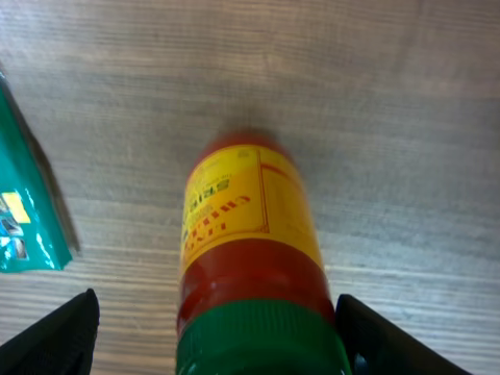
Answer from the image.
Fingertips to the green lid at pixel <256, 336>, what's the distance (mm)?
19 millimetres
